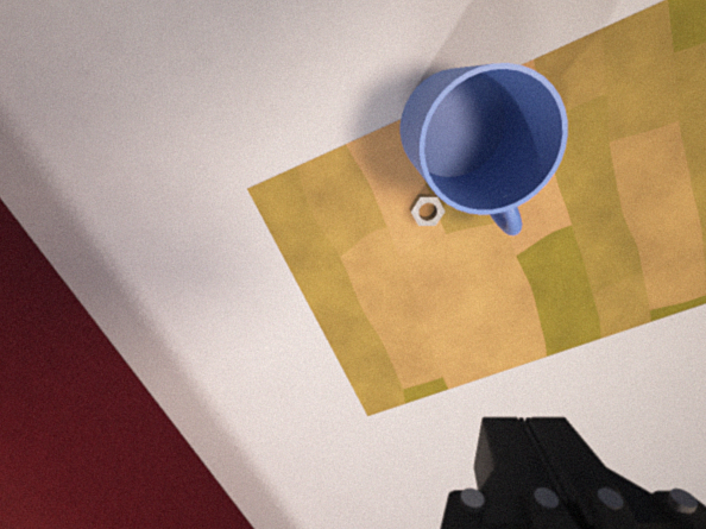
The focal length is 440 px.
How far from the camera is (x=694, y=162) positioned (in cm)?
38.2

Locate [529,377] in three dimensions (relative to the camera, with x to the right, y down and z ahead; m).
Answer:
(0.189, 0.121, 0.469)

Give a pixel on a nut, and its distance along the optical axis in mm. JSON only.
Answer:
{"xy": [430, 218], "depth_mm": 389}

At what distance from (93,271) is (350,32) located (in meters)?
0.320

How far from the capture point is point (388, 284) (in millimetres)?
424

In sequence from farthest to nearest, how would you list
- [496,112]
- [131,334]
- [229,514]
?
1. [229,514]
2. [131,334]
3. [496,112]

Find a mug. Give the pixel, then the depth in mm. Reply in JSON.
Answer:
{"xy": [485, 137], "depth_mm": 367}

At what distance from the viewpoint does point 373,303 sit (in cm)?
43.2

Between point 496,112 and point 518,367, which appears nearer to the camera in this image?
point 496,112

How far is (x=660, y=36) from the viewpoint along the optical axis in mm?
344

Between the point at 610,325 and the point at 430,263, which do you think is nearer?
the point at 430,263

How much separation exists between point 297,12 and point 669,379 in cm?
51.3

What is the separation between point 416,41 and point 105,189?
0.295m

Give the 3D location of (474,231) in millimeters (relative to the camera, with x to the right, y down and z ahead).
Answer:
(112, -30, 404)

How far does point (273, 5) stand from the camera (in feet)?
1.091

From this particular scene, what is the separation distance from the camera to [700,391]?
0.478 m

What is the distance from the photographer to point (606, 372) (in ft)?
1.533

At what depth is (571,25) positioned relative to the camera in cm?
34.1

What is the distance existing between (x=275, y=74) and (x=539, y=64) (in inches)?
8.27
